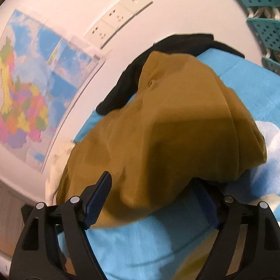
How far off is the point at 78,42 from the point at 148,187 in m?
0.527

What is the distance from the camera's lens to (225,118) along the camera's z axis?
6.4 cm

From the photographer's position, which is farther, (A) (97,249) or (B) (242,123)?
(A) (97,249)

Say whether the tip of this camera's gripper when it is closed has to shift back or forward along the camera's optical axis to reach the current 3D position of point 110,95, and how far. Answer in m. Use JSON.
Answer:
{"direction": "forward", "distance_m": 0.252}

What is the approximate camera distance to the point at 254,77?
105mm

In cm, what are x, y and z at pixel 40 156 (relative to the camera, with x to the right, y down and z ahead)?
(-68.7, 11.6, 72.6)

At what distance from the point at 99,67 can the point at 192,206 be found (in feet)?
1.679

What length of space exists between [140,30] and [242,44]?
0.458 metres

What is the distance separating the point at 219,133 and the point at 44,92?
65.1 cm

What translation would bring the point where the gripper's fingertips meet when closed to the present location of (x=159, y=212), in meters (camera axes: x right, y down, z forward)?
(0.009, 0.043, 0.001)

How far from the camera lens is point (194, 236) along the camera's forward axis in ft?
0.290

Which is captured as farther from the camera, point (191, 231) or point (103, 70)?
point (103, 70)

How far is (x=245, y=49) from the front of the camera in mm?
360

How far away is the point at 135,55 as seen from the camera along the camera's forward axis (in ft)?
1.380

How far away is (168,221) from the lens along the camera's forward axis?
0.379ft

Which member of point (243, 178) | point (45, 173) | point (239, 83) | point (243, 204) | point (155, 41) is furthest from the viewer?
point (45, 173)

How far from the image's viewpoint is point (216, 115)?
0.217 feet

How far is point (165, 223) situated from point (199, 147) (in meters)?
0.093

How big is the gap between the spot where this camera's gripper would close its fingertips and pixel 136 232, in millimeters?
77

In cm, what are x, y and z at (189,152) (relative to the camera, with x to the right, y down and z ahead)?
(2.9, 0.7, 7.6)

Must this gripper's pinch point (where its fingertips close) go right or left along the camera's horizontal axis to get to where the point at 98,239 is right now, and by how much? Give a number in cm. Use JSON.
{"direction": "left", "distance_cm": 8.2}

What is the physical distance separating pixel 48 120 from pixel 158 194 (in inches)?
26.80

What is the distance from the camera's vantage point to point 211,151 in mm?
71

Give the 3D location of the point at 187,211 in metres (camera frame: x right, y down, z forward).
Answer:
(0.043, 0.068, 0.107)

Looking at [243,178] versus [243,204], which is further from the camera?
[243,178]

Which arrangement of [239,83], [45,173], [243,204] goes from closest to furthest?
[243,204]
[239,83]
[45,173]

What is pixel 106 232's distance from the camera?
165 mm
